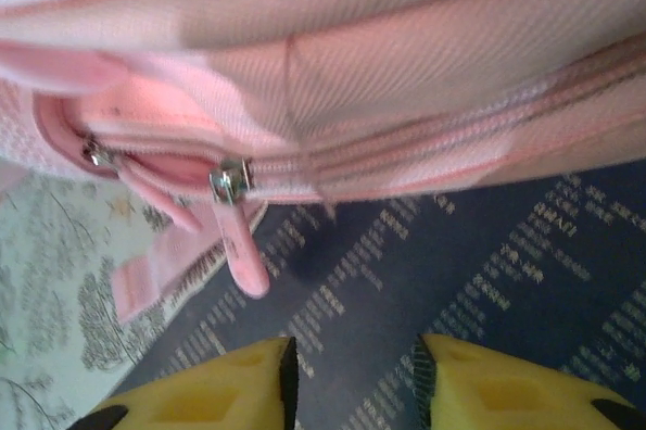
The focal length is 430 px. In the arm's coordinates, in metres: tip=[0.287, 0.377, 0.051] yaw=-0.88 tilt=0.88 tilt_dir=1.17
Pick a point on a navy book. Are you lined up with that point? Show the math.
Navy book: pixel (489, 293)
Going straight down, the gripper lands at: (401, 350)
Offset right in the picture ≈ 0.026 m
Offset up in the picture ≈ 0.014 m
Picture right, in the arm's axes = (cos(yaw), sin(yaw)) = (cos(-0.88), sin(-0.88)) = (0.637, -0.771)
Picture up, in the arm's axes = (-sin(yaw), cos(yaw)) = (0.771, 0.637)
Move = offset right · picture right + offset up · picture up = 0.026 · (0.637, -0.771) + 0.014 · (0.771, 0.637) = (0.027, -0.011) m
Goal = tip + move = (0.287, 0.377) + (0.027, -0.011) = (0.314, 0.366) m
Distance to move = √(0.027² + (-0.011)²) = 0.029 m
Lined up (within 0.02 m)? 0.029 ≥ 0.02, so no
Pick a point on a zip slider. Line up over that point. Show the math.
Zip slider: pixel (230, 181)
Going straight down, the gripper lands at: (401, 350)
Offset right in the picture ≈ -0.026 m
Offset up in the picture ≈ 0.041 m
Picture right, in the arm's axes = (cos(yaw), sin(yaw)) = (cos(-0.88), sin(-0.88)) = (0.637, -0.771)
Picture up, in the arm's axes = (-sin(yaw), cos(yaw)) = (0.771, 0.637)
Move = offset right · picture right + offset up · picture up = -0.026 · (0.637, -0.771) + 0.041 · (0.771, 0.637) = (0.015, 0.046) m
Goal = tip + move = (0.287, 0.377) + (0.015, 0.046) = (0.302, 0.423) m
Distance to move = √(0.015² + 0.046²) = 0.048 m
Lined up before the move (within 0.02 m)? 0.048 ≥ 0.02, so no
